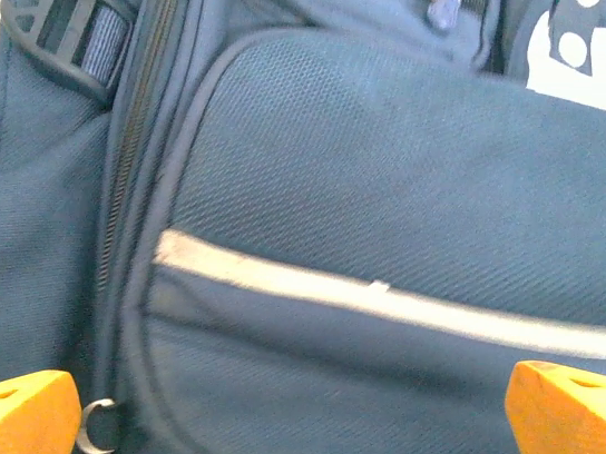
Is the surface at 319,127 more distant from the camera than 90 millimeters? Return a boolean.
true
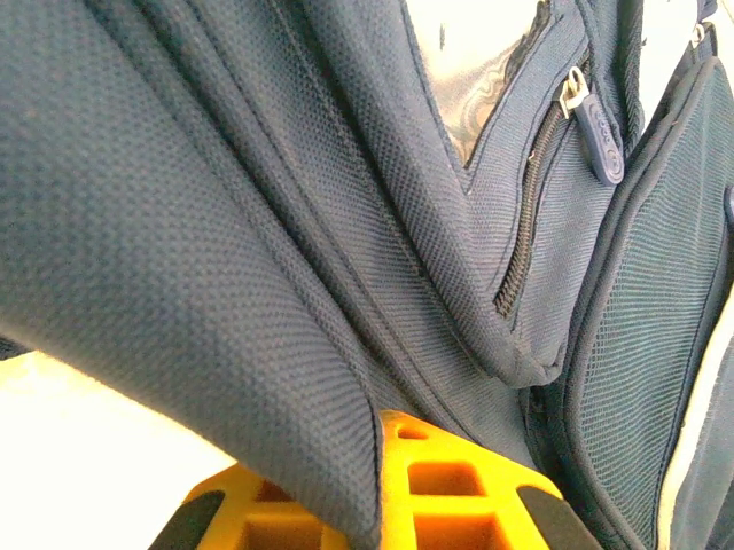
Is the navy fabric seen at 229,287 more distant from the camera than 40 millimeters? Return a boolean.
true
